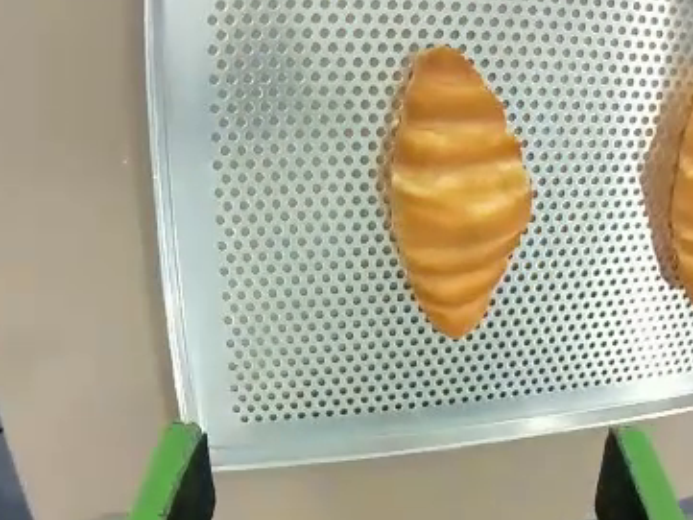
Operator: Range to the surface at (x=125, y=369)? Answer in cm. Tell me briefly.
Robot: Maybe 36.9 cm.
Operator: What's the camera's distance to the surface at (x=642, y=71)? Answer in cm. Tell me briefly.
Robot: Estimated at 34.6 cm.
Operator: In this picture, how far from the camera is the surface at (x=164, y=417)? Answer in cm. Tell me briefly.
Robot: The surface at (x=164, y=417) sits about 38.4 cm away.
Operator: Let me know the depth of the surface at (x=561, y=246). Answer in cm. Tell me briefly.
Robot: Its depth is about 37.8 cm.
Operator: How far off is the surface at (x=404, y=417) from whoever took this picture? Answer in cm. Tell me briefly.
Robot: It's 40.3 cm away.
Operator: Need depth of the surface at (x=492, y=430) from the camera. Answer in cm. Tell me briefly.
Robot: About 40.9 cm.
